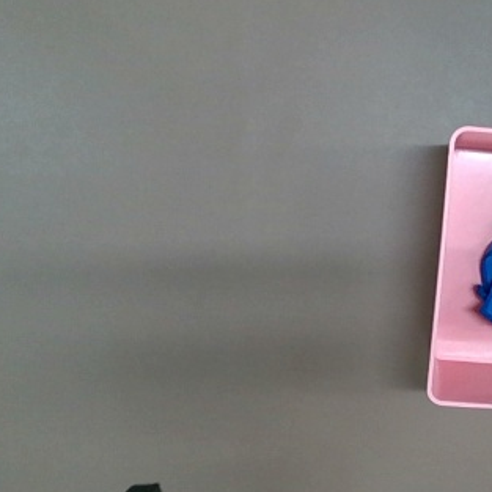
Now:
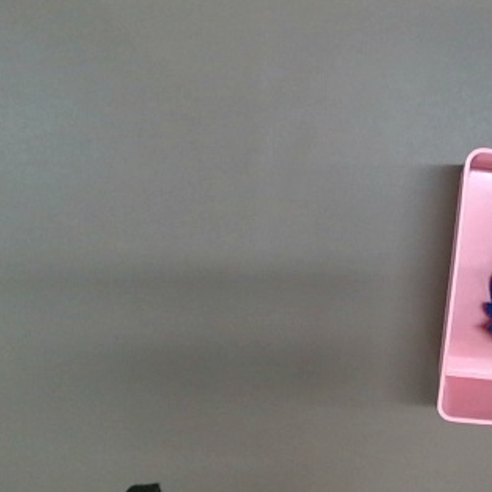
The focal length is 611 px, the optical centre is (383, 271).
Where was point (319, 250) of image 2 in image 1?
[306, 235]
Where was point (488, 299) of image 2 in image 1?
[478, 281]
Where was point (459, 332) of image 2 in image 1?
[450, 315]
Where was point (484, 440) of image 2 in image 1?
[478, 424]
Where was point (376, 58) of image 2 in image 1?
[359, 37]
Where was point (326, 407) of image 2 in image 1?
[317, 394]
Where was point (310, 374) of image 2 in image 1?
[300, 361]
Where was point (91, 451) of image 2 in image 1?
[83, 442]
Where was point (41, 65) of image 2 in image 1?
[18, 51]
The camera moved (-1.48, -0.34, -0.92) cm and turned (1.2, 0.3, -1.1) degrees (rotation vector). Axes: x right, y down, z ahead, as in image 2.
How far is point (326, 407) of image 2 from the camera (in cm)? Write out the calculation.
Match in image 1: (317, 394)
Lens distortion: small
Corrected for the turn = (317, 394) rotated by (-1.2, -0.3, 1.1) degrees = (311, 406)
Shift in x = 311 - 326 = -15 px
Pixels from centre = 311 - 383 = -72 px
Depth = (focal length * move right - pixels from centre * move ahead) / shift = (611 * (-1.48) - (-72) * (-0.92)) / (-15) = (-904.28 - 66.24) / (-15) = -970.52 / (-15) = 64.7 cm
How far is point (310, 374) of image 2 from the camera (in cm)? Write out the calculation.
Match in image 1: (300, 361)
Lens distortion: small
Corrected for the turn = (300, 361) rotated by (-1.2, -0.3, 1.1) degrees = (295, 373)
Shift in x = 295 - 310 = -15 px
Pixels from centre = 295 - 383 = -88 px
Depth = (focal length * move right - pixels from centre * move ahead) / shift = (611 * (-1.48) - (-88) * (-0.92)) / (-15) = (-904.28 - 80.96) / (-15) = -985.24 / (-15) = 65.7 cm
